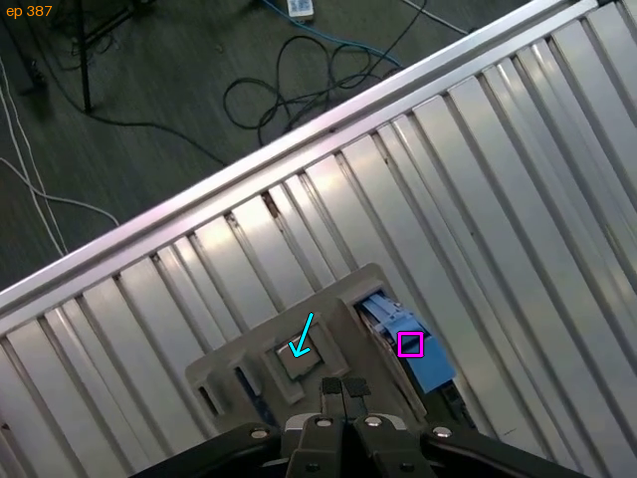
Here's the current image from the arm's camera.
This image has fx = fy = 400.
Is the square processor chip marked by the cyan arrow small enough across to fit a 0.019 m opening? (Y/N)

N.

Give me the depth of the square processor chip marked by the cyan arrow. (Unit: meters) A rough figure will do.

0.36 m.

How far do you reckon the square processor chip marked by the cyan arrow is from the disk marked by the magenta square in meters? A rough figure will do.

0.16 m.

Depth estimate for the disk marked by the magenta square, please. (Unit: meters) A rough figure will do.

0.22 m.

